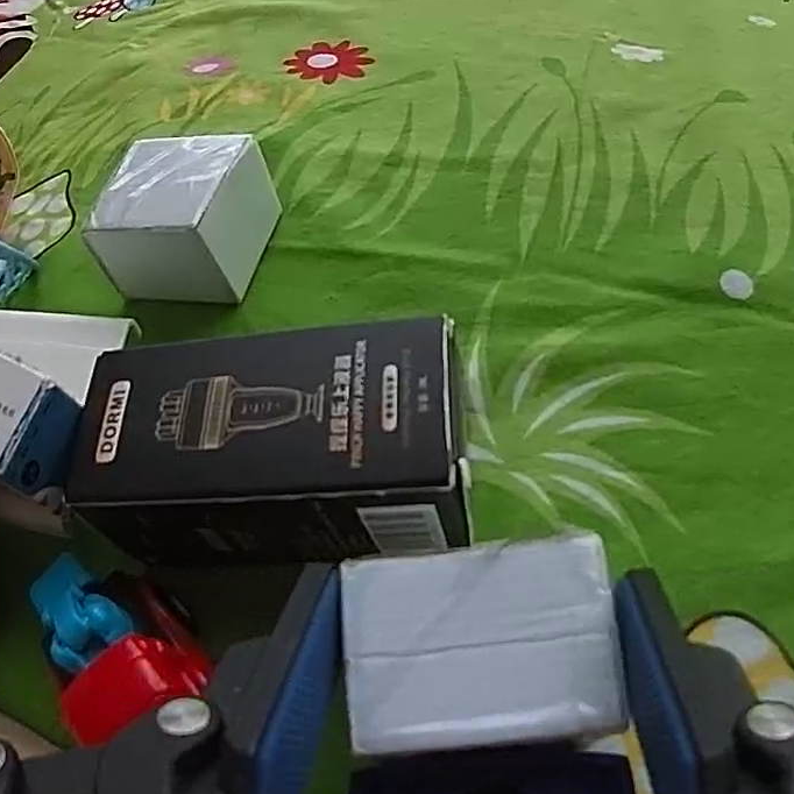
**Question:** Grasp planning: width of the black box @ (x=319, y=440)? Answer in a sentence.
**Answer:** Side to side, the width of the black box @ (x=319, y=440) is about 4.9cm.

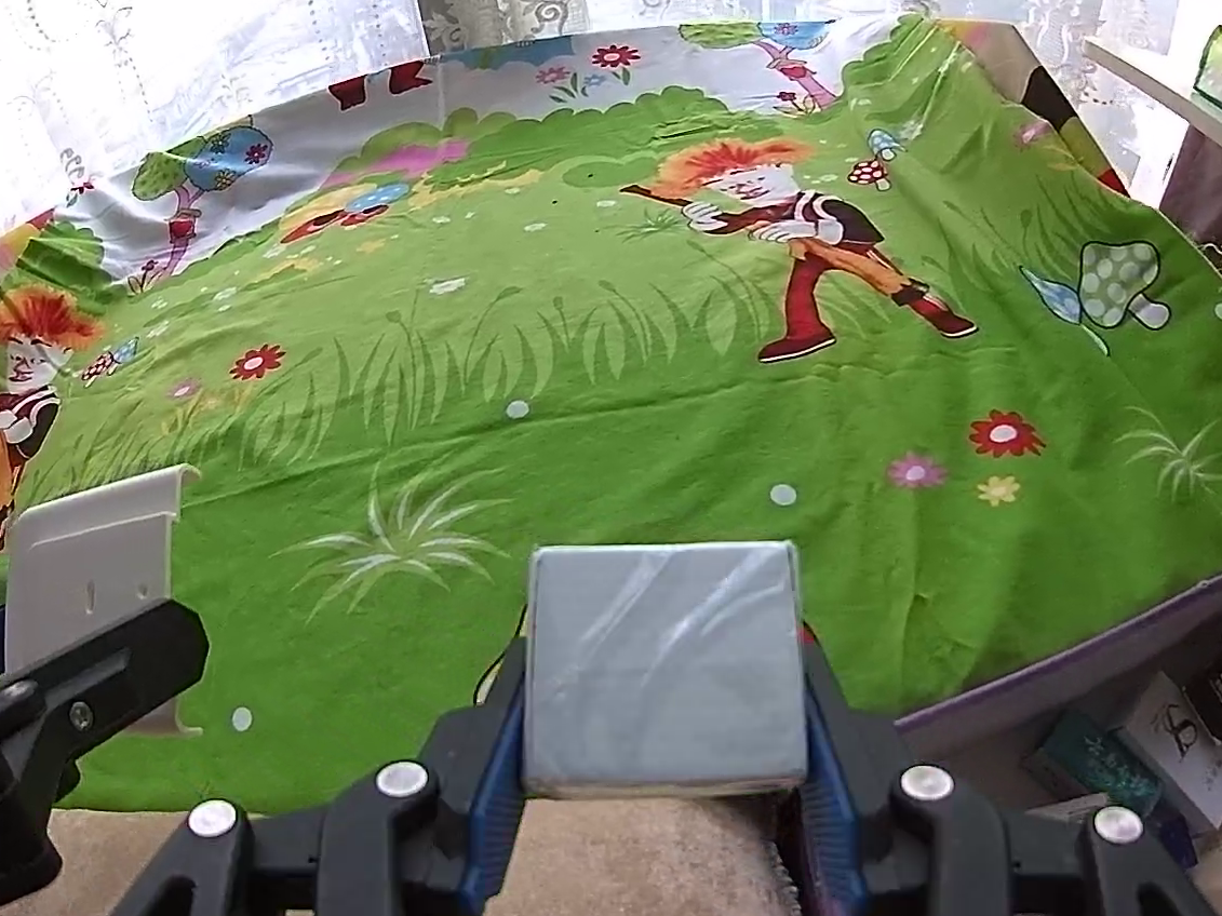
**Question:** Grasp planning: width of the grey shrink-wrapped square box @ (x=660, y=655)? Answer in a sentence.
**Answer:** Side to side, the width of the grey shrink-wrapped square box @ (x=660, y=655) is about 4.2cm.

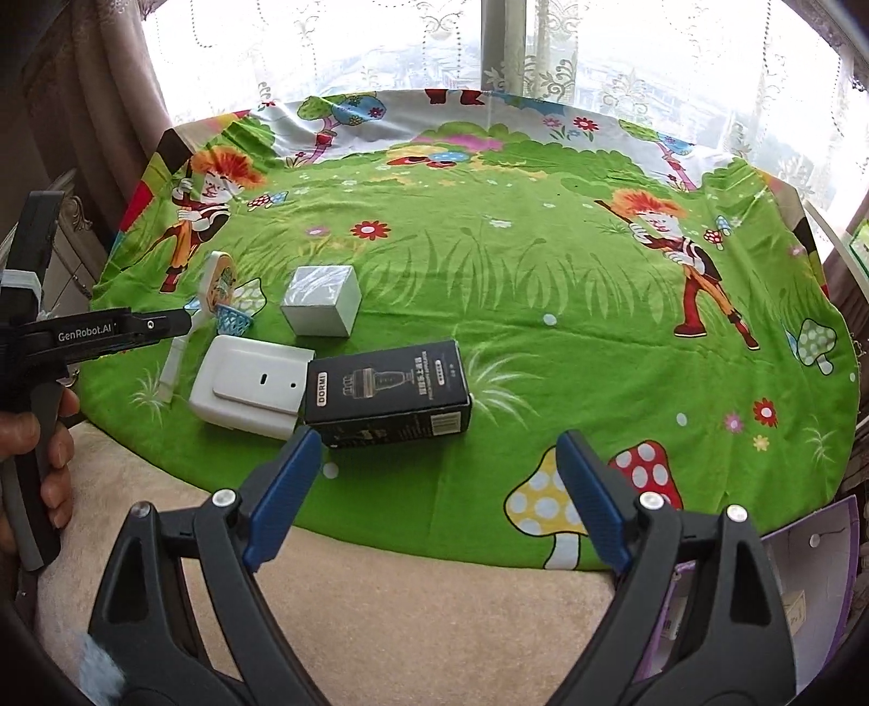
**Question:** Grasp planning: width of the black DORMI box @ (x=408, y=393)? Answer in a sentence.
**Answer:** Side to side, the width of the black DORMI box @ (x=408, y=393) is about 5.1cm.

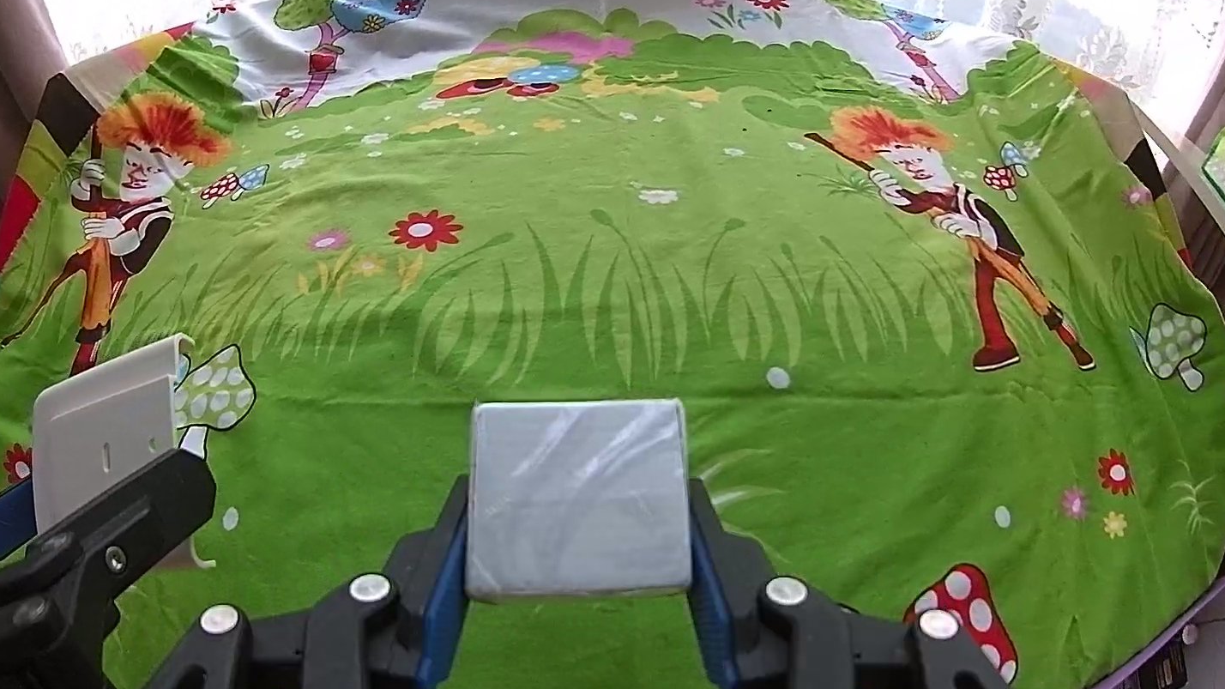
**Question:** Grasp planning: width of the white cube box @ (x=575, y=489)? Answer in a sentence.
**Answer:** Side to side, the width of the white cube box @ (x=575, y=489) is about 4.2cm.

